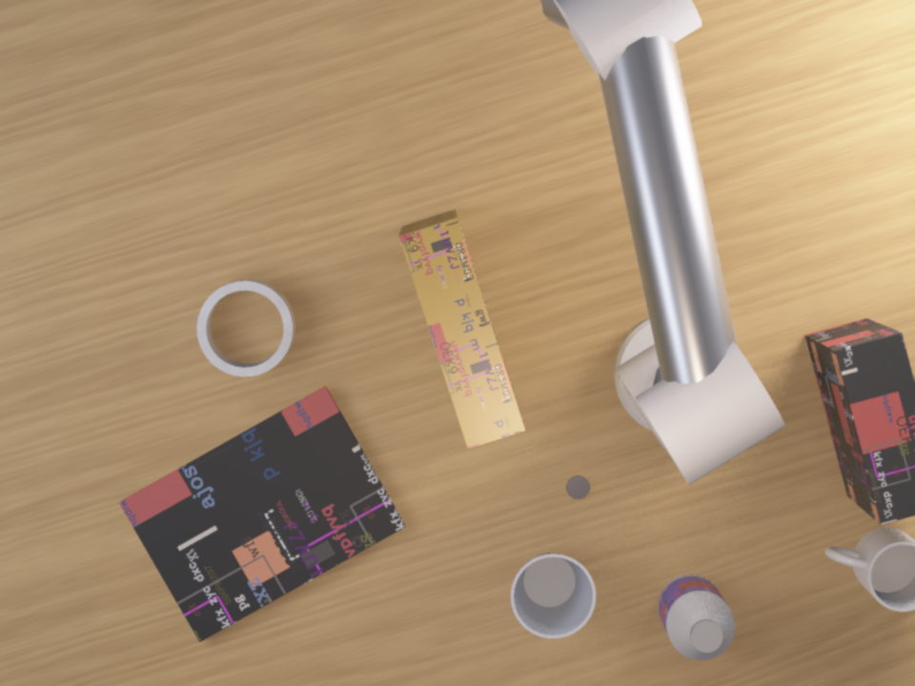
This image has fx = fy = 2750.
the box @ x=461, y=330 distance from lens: 2.45 metres
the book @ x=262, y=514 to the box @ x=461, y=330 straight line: 0.39 metres
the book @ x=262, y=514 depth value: 2.73 metres
